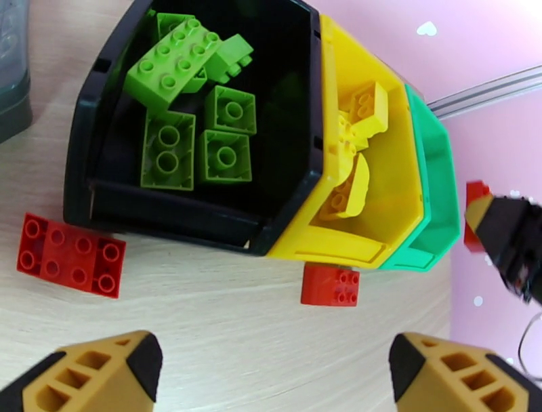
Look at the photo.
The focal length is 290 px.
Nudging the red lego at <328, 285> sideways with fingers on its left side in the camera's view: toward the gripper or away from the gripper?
Away from the gripper

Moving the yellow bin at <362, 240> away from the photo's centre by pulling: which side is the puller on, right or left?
Right

